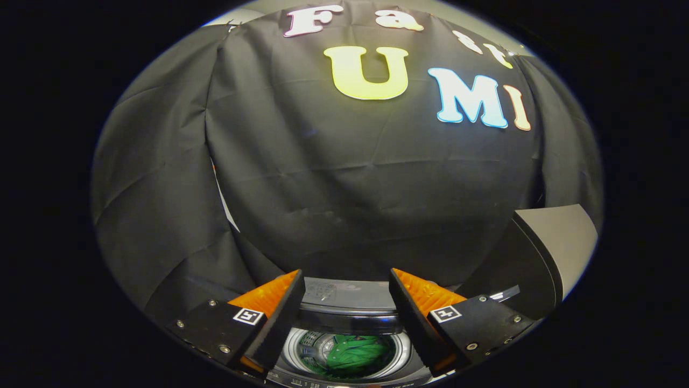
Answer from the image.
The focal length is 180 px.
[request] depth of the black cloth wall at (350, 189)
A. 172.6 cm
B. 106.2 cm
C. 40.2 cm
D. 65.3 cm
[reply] D
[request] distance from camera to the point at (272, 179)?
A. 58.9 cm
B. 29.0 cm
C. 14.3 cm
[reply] A
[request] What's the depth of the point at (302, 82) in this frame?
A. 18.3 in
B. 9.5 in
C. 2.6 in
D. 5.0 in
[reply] A
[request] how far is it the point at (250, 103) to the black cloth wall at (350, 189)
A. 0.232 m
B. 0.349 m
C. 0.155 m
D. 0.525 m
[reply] D
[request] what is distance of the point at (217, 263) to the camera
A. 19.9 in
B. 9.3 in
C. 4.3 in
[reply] A
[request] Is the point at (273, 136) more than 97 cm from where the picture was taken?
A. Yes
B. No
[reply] B
